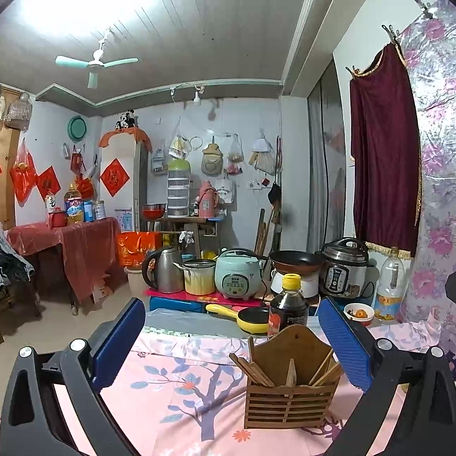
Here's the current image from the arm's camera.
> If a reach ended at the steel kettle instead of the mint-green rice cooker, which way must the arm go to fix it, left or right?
right
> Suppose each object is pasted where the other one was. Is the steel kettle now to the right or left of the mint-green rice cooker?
right
